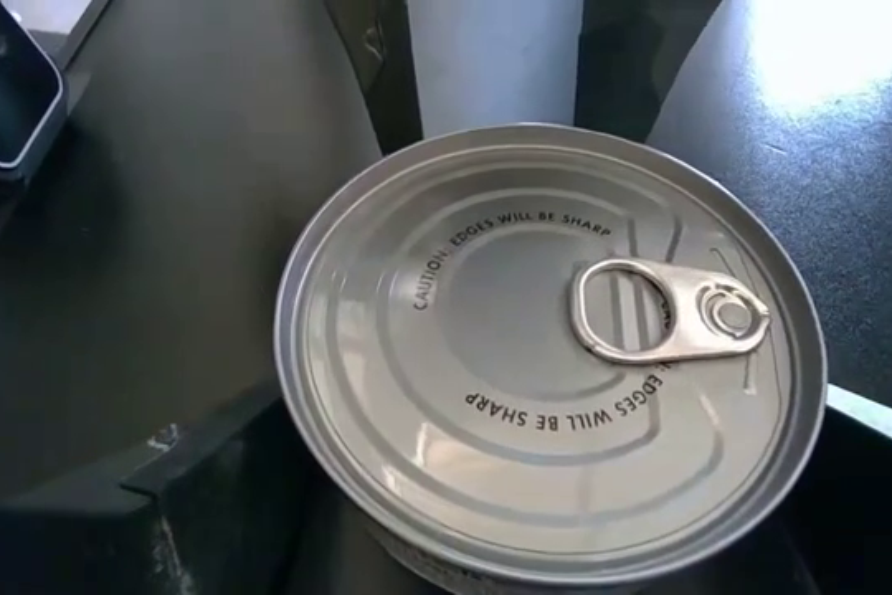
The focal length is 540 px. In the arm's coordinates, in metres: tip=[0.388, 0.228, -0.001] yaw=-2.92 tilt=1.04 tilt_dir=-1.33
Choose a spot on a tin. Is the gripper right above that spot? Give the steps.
Tin: pixel (554, 346)
Going straight down, the gripper lands at: (545, 390)
Offset right in the picture ≈ -0.001 m
Offset up in the picture ≈ -0.007 m (measured in the arm's xy plane; from this camera angle, the point appears above the landing spot)
Picture right, in the arm's axes = (cos(yaw), sin(yaw)) = (cos(-2.92), sin(-2.92)) = (-0.976, -0.220)
Picture up, in the arm's axes = (-sin(yaw), cos(yaw)) = (0.220, -0.976)
Move = offset right × picture right + offset up × picture up = -0.001 × (-0.976, -0.220) + (-0.007) × (0.220, -0.976) = (-0.001, 0.007) m
Target = tip + move = (0.388, 0.228) + (-0.001, 0.007) = (0.387, 0.235) m
Length of the move = √((-0.001)² + 0.007²) = 0.007 m
Lined up (within 0.02 m)? 0.007 < 0.02, so yes
